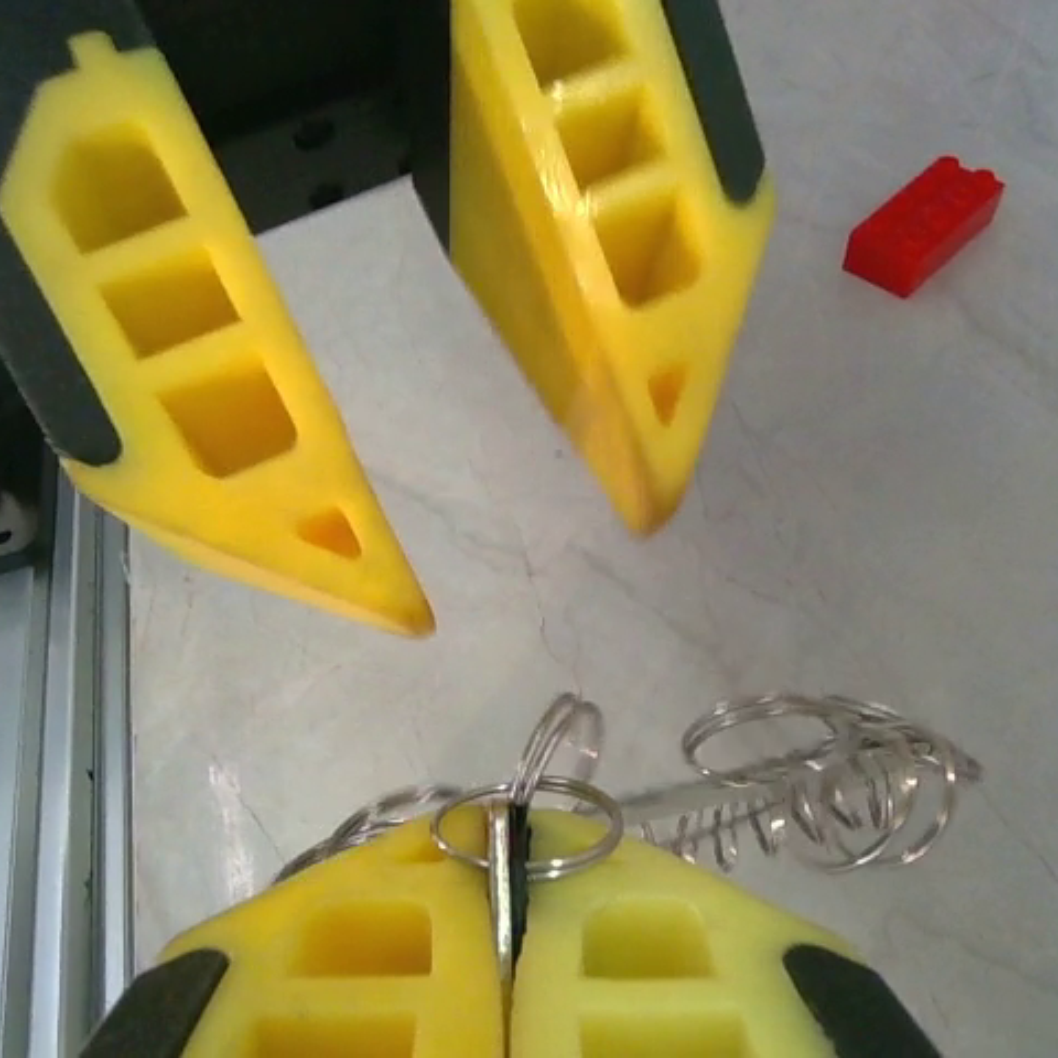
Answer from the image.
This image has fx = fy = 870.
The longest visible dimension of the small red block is 6.6 centimetres.
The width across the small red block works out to 3.5 centimetres.
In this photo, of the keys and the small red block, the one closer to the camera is the keys.
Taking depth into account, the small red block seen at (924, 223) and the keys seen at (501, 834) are 35.9 centimetres apart.
